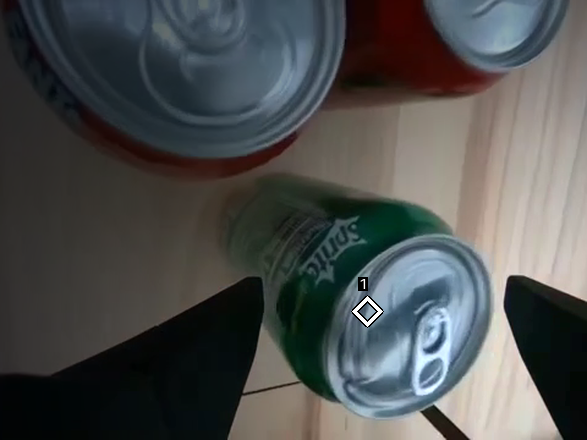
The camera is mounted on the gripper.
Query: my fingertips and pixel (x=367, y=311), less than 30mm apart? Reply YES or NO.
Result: YES
